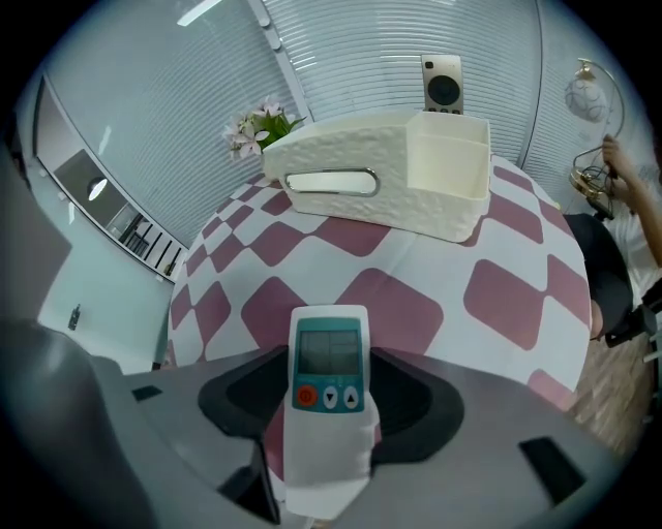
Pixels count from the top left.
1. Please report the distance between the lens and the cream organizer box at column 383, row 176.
approximately 12.0 cm
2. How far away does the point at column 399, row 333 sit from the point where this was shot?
approximately 11.0 cm
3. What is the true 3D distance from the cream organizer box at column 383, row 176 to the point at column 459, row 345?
approximately 15.0 cm
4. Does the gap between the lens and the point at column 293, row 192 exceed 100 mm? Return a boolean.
true
